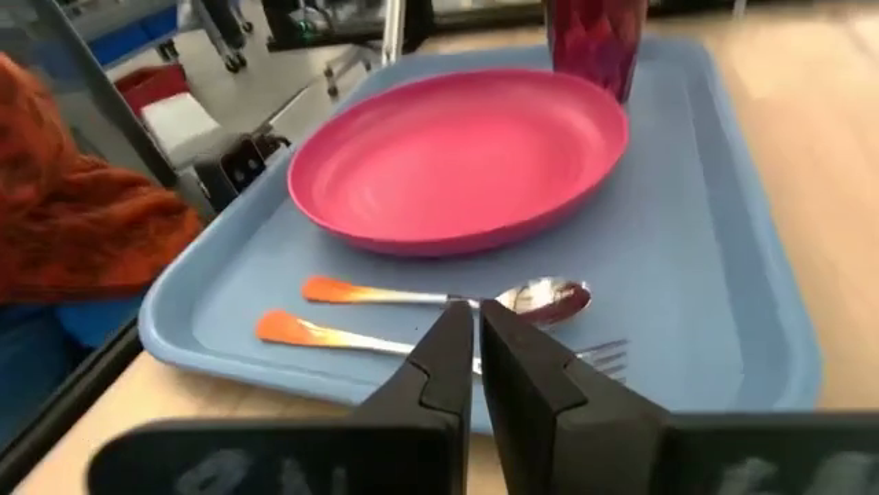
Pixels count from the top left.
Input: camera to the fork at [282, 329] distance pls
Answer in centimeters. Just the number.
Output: 24.6
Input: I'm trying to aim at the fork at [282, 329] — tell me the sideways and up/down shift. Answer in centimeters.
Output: 9.8 left, 7.3 down
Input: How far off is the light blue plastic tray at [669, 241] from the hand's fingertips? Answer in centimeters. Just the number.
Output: 18.2
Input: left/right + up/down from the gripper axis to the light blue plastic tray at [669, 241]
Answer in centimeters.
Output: 11.8 right, 2.7 down
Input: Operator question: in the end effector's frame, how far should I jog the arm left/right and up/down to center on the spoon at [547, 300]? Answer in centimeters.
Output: 4.3 right, 4.7 down
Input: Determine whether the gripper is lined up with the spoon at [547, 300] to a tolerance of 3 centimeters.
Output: No.
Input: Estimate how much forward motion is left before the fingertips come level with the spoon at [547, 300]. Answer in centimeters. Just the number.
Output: 10.3
